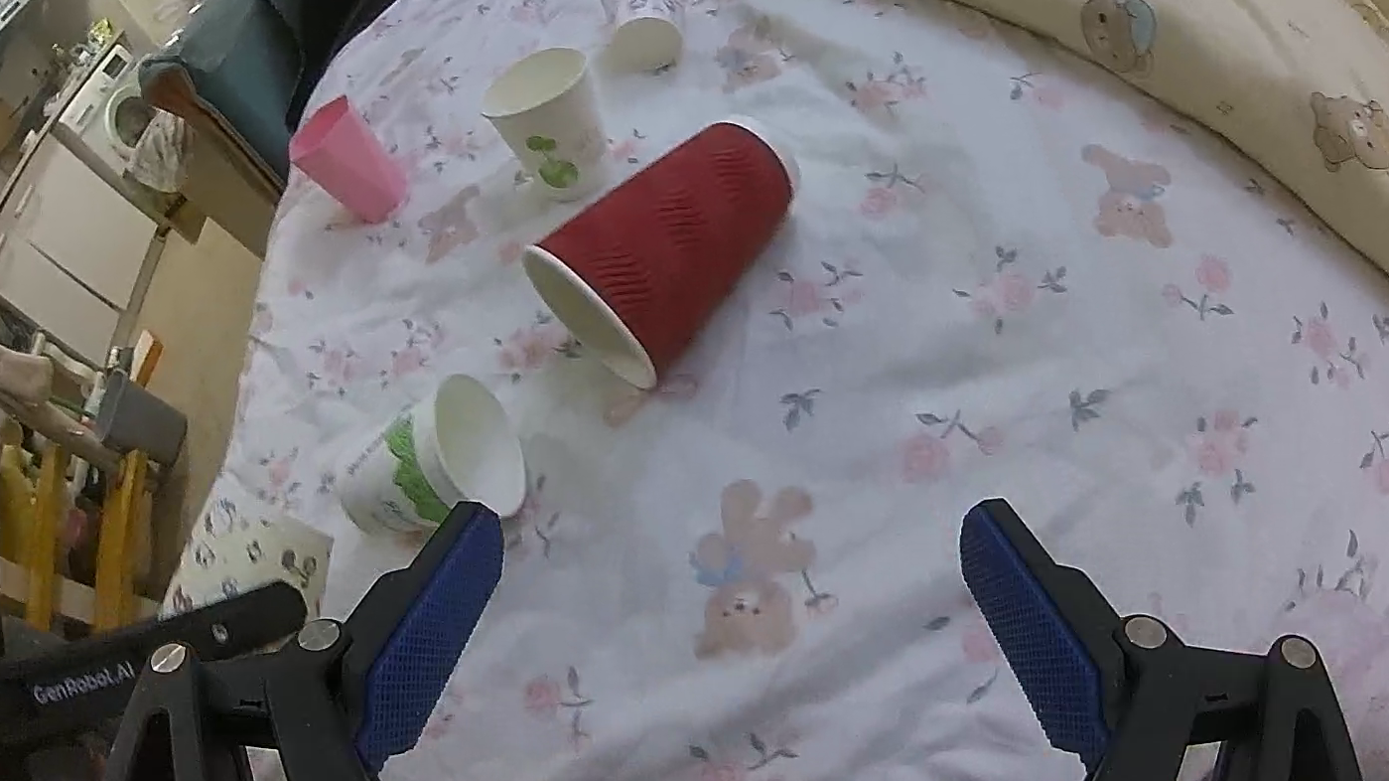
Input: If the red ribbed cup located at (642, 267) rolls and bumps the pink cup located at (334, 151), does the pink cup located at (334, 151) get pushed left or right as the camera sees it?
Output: Left
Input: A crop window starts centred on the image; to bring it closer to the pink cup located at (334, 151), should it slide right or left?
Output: Left
